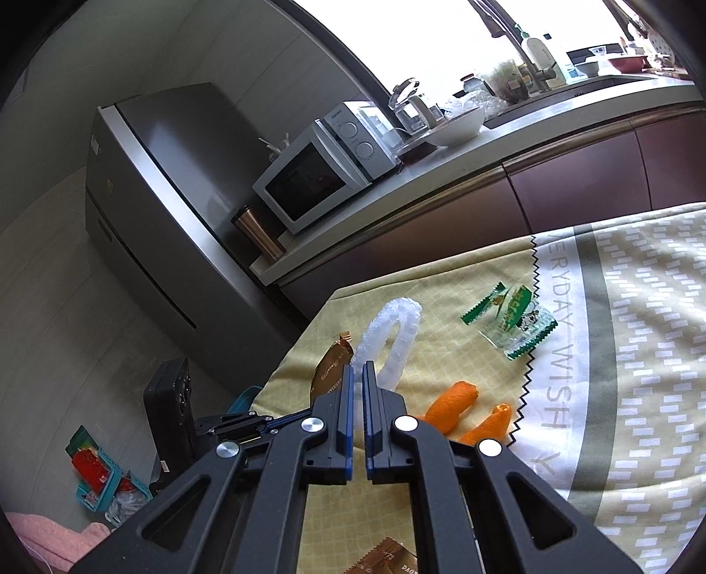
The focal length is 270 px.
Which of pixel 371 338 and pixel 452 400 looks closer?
pixel 371 338

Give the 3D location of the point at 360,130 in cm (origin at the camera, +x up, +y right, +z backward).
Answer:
(47.1, 1.4, -62.0)

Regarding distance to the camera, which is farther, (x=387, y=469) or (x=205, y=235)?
(x=205, y=235)

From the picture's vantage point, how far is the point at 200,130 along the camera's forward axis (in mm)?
769

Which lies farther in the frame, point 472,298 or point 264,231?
point 264,231

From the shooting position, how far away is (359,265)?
2.212 ft

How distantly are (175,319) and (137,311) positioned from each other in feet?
1.317

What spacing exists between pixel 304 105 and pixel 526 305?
3.771 ft

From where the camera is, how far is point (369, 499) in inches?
6.62

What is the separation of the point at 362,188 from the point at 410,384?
62.2 cm

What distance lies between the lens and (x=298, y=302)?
33.75 inches

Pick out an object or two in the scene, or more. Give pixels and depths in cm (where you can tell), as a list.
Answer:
- white foam fruit net (392, 336)
- overlaid runner (561, 353): 15.4 cm
- green-and-clear candy wrapper (512, 318)

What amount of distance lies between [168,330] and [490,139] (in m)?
1.620

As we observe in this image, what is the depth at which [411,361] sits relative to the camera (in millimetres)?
258

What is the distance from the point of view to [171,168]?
659mm

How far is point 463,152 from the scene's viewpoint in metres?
0.428

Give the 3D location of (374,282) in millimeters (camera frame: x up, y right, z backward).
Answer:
(37, 30, -430)

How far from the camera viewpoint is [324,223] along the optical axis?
2.381 feet
